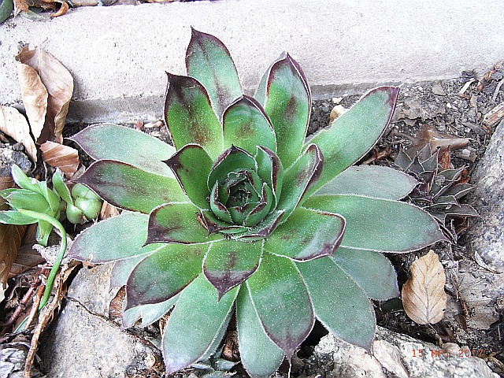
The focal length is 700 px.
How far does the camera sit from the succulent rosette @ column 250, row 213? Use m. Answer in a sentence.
Along the camera's viewing axis, the succulent rosette @ column 250, row 213 is 0.311 metres out.
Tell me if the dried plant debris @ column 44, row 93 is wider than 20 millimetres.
Yes
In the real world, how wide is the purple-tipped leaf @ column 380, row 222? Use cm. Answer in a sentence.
The real width of the purple-tipped leaf @ column 380, row 222 is roughly 2.3 centimetres.
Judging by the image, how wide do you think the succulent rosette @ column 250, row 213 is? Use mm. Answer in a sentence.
From the image, the width of the succulent rosette @ column 250, row 213 is estimated at 170 millimetres.
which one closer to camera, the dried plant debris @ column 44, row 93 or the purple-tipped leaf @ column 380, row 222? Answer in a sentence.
When the dried plant debris @ column 44, row 93 and the purple-tipped leaf @ column 380, row 222 are compared by distance to the camera, the closer is the purple-tipped leaf.
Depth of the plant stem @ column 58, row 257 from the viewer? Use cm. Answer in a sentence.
The plant stem @ column 58, row 257 appears at a camera distance of 39.7 centimetres.
